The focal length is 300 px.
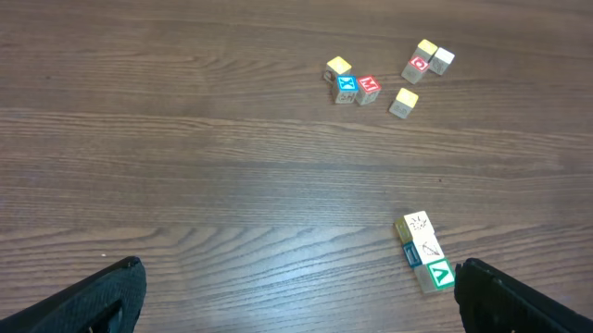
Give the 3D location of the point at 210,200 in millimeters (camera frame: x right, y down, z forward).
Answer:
(-108, 41, 374)

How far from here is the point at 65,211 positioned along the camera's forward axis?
0.34 meters

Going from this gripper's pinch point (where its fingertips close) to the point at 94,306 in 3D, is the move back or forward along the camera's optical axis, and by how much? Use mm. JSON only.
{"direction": "back", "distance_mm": 22}

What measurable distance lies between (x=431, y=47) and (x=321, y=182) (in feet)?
1.10

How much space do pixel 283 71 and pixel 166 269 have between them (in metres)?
0.34

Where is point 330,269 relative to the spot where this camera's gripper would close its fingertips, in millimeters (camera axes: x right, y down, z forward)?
(39, 87, 259)

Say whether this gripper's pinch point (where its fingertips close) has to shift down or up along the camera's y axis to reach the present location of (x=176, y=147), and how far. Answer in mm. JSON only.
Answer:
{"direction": "up", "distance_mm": 60}

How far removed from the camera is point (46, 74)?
42.7cm

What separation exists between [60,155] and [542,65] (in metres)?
0.85

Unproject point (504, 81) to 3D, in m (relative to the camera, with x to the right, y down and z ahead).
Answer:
(0.392, -0.162, 0.565)

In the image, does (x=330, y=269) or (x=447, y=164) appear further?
(x=447, y=164)

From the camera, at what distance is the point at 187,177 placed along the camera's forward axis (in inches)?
15.10

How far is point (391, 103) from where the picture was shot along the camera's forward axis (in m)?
0.49

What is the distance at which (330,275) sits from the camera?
0.35 meters

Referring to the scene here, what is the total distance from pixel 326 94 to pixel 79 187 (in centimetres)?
36.2

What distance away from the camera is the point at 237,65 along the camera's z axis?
19.17 inches

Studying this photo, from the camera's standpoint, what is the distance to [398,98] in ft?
1.51

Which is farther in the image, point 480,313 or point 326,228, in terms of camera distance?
point 326,228

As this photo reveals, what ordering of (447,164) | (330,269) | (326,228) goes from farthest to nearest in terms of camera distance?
(447,164) → (326,228) → (330,269)

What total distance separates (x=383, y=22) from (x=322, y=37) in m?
0.14

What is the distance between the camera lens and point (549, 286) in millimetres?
383

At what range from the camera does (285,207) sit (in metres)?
0.38

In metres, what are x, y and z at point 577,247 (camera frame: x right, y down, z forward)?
(0.391, 0.112, 0.416)

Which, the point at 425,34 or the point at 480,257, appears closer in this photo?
the point at 480,257

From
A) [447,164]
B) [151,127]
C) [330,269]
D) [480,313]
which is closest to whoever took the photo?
[480,313]

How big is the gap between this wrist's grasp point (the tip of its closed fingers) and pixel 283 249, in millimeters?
271

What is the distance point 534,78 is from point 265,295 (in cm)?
64.3
